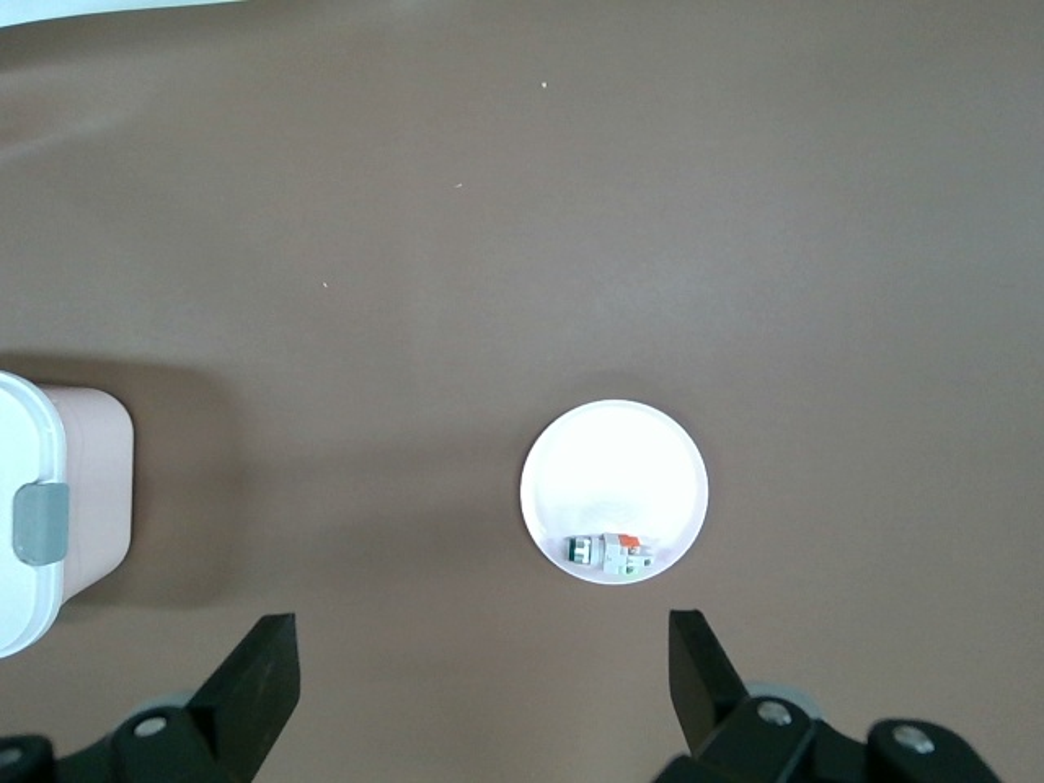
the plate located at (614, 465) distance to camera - 64 cm.
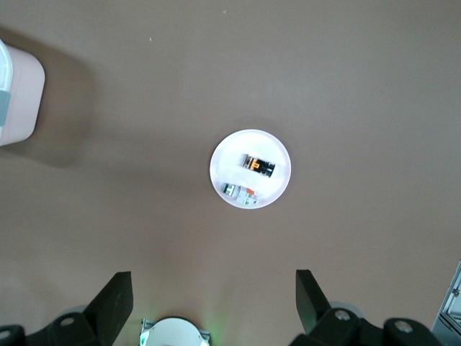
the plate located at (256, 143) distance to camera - 64 cm.
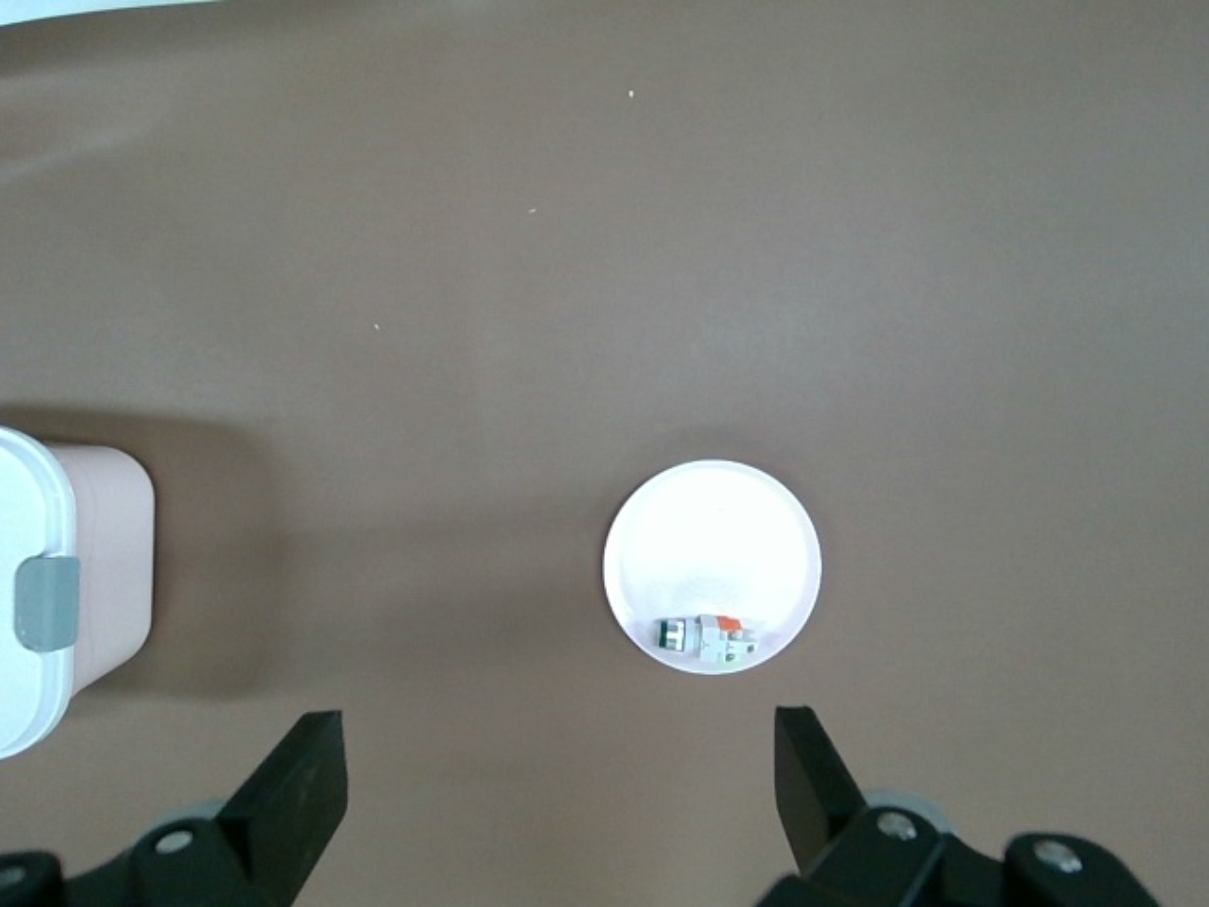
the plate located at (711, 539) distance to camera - 64 cm.
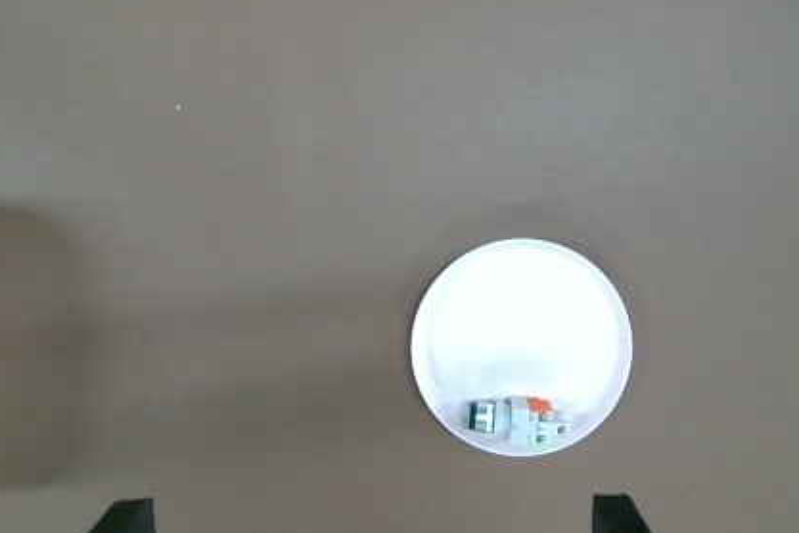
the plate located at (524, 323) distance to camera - 63 cm.
